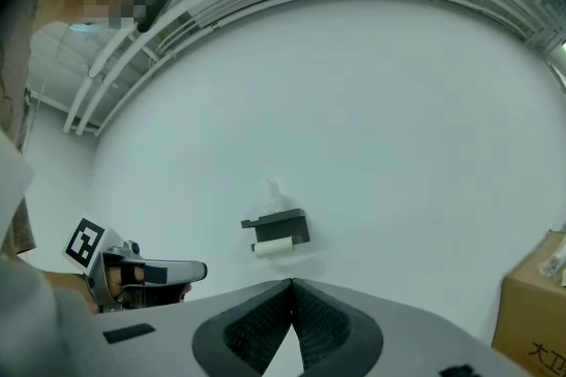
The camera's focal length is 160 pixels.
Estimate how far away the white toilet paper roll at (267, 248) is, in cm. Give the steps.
True span ≈ 10.2 cm
Opposite edges: (254, 251), (293, 243)
Apparent span = √((293 − 254)² + (251 − 243)²) = 40 px
Distance from the camera = focal length × true span / apparent span = 160 × 10.2 / 40 = 40.8 cm
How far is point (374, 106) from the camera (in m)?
0.468
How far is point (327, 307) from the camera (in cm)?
7.3
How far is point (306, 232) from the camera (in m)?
0.468
